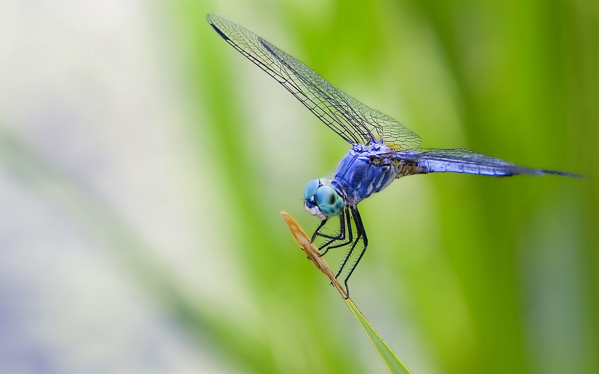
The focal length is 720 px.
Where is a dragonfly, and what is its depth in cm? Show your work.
Location: (365, 149)
Endpoints: (206, 17), (581, 176)
Apparent span = √((581 - 206)² + (176 - 17)²) = 407 px
Real span ≈ 5.9 cm
Distance from the camera = focal length × real span / apparent span = 720 × 5.9 / 407 = 10.4 cm
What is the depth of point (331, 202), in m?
0.097
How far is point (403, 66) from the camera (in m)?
0.119
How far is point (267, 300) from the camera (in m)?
0.121
